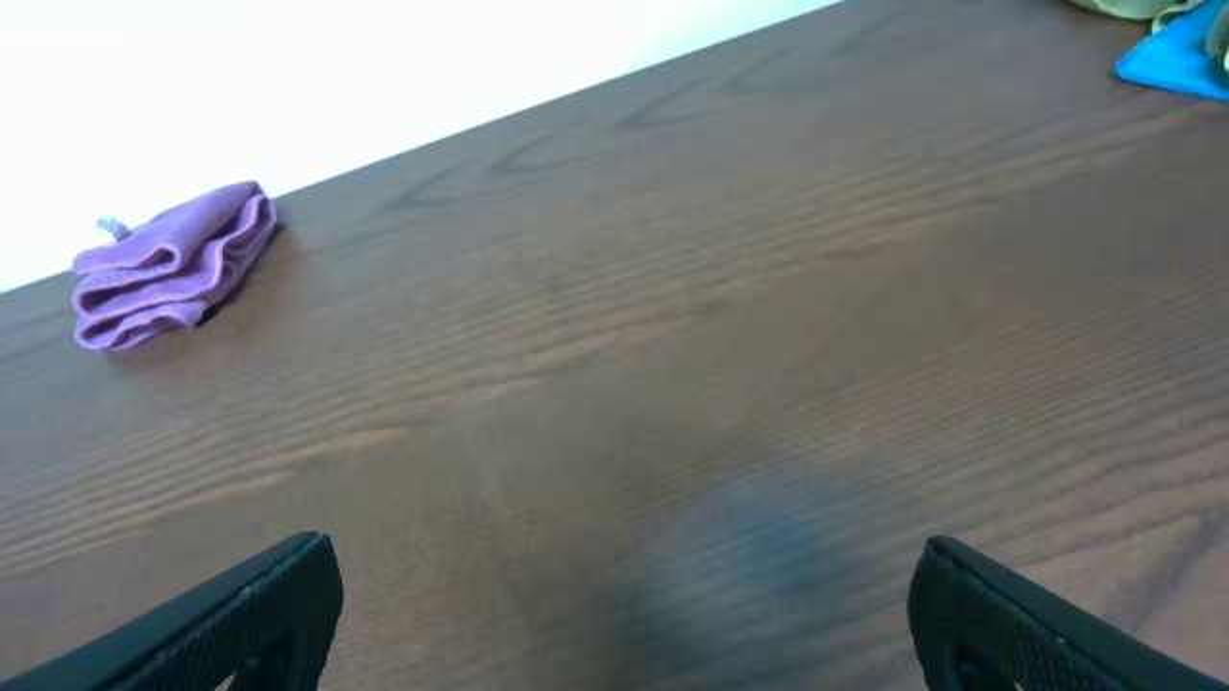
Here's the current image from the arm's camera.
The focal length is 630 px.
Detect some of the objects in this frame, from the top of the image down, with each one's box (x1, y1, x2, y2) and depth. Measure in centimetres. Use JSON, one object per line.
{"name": "blue cloth", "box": [1116, 0, 1229, 102], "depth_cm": 39.4}
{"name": "folded purple cloth", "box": [73, 182, 277, 349], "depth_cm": 42.3}

